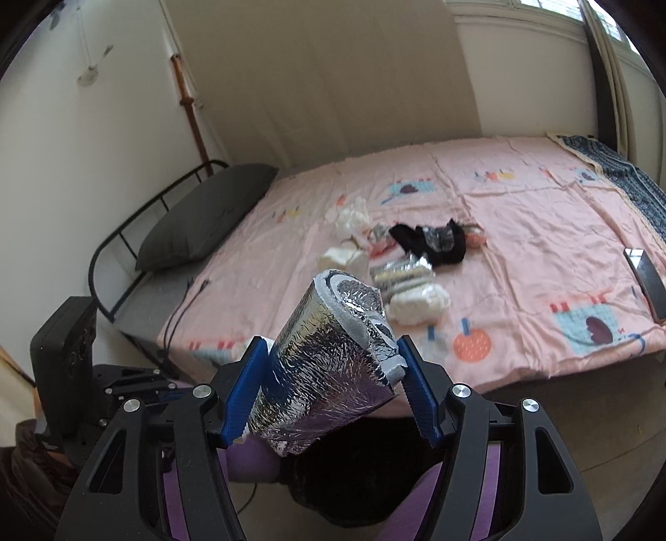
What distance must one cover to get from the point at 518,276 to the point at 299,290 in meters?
0.35

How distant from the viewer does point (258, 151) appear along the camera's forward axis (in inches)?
44.60

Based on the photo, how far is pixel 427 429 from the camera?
0.06 meters

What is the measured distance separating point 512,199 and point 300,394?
56.1cm

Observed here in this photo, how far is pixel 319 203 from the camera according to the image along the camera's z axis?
0.70 meters

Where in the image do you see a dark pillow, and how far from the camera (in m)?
[208,217], 0.689 m

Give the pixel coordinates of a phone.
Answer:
(647, 281)

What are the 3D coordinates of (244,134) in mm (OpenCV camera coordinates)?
(-404, -701, 1069)

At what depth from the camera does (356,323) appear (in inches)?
3.32

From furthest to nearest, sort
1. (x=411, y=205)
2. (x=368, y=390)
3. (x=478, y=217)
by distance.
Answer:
(x=411, y=205) > (x=478, y=217) > (x=368, y=390)

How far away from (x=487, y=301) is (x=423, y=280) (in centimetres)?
9.2

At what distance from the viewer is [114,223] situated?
680 millimetres

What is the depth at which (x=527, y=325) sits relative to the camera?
0.23 meters

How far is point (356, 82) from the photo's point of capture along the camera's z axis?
0.79m

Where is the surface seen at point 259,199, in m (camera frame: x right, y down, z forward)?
(-0.253, -0.290, 0.909)

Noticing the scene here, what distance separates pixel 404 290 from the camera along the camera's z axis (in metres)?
0.31

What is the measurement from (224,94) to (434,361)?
1.32 m

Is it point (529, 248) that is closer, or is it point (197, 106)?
point (529, 248)

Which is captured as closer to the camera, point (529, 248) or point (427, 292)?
point (427, 292)
